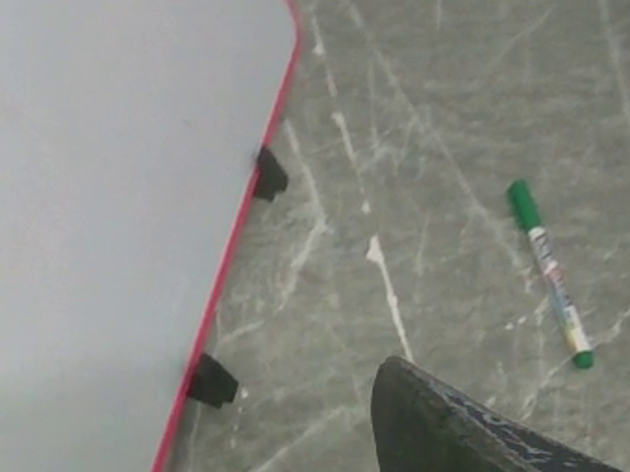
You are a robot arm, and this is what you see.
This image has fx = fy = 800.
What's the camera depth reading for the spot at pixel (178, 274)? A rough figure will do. roughly 416 millimeters
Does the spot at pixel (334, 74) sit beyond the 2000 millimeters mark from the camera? no
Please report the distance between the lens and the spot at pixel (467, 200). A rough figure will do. roughly 572 millimeters
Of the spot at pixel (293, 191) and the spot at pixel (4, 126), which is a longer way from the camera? the spot at pixel (293, 191)
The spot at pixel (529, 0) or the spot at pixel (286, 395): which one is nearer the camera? the spot at pixel (286, 395)
